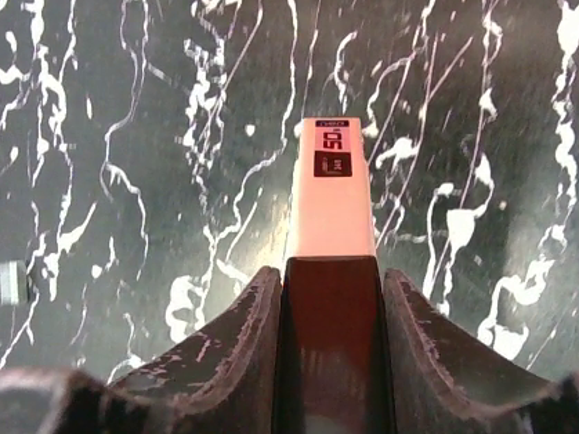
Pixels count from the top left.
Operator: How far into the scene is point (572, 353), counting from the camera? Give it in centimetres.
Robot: approximately 24.6 centimetres
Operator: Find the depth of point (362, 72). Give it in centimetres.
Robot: approximately 27.5 centimetres
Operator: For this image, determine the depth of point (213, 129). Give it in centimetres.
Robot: approximately 30.3 centimetres
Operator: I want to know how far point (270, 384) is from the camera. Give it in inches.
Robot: approximately 2.9 inches
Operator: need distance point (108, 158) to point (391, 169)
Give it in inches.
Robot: approximately 6.5 inches
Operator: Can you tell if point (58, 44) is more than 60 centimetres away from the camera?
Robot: nope
